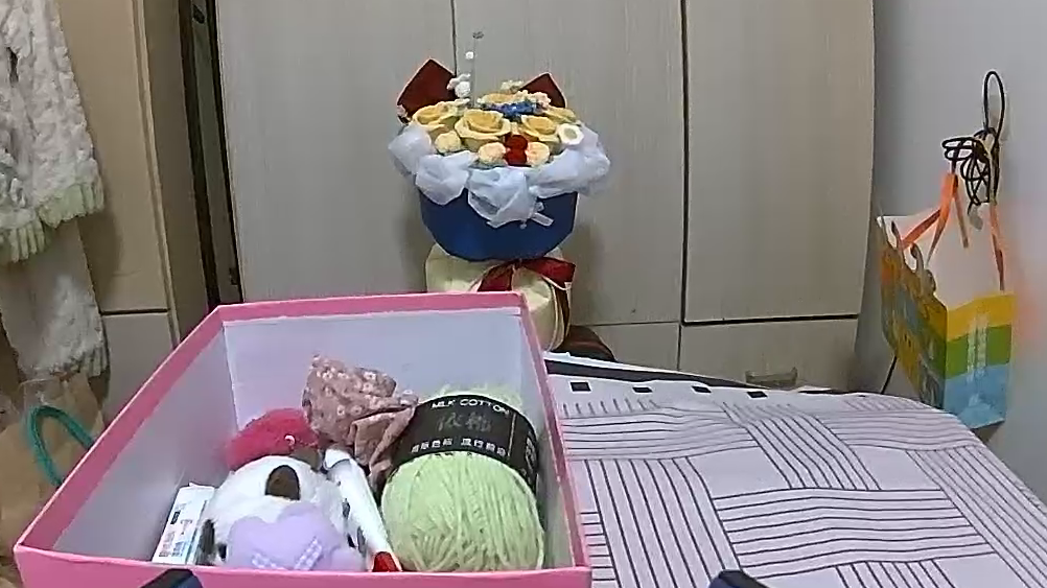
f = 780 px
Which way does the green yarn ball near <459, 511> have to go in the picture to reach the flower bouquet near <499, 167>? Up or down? up
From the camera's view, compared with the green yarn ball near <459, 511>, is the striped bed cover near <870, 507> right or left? right
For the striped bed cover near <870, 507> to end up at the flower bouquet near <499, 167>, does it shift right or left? left
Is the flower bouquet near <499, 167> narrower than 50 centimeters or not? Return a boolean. True
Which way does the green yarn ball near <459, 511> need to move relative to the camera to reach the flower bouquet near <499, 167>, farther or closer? farther
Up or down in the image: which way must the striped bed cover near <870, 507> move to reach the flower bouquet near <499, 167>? up
